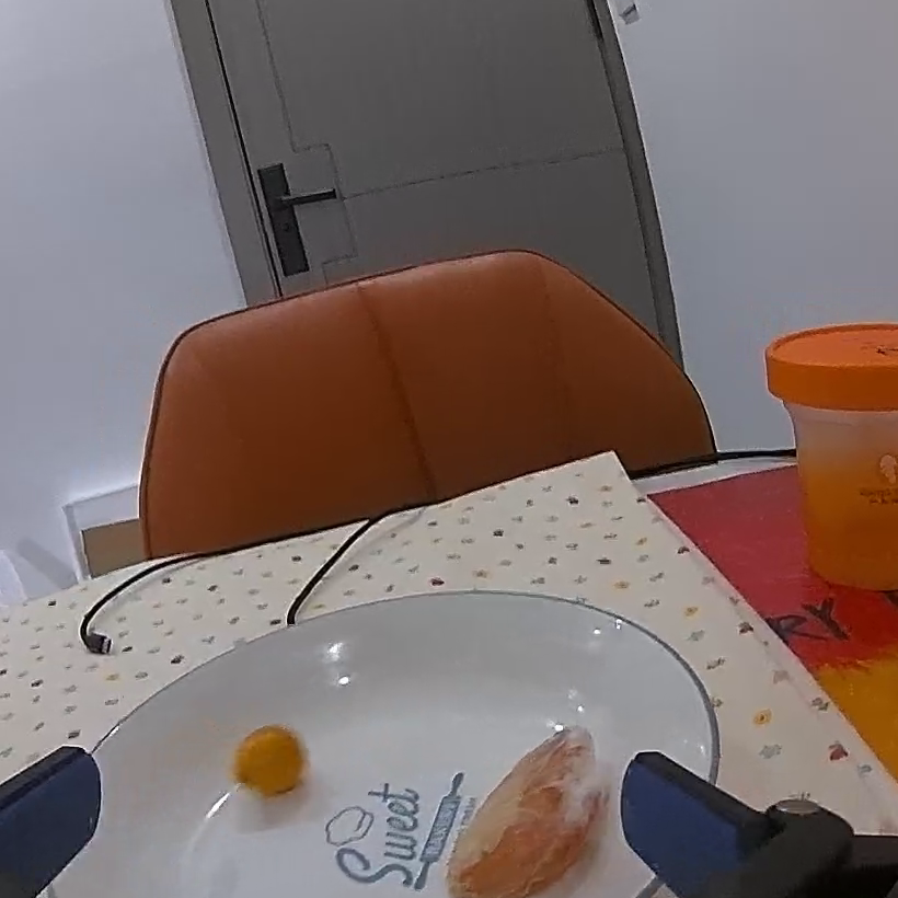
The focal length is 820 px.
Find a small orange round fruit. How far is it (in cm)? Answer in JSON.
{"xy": [268, 760], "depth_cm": 27.6}
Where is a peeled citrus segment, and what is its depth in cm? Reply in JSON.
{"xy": [531, 840], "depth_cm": 20.7}
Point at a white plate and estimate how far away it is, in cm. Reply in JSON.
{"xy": [444, 648], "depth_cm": 30.9}
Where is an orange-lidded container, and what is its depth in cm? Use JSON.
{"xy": [875, 462], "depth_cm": 28.8}
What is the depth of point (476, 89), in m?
1.435
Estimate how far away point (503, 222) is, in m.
1.536
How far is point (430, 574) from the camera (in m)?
0.429
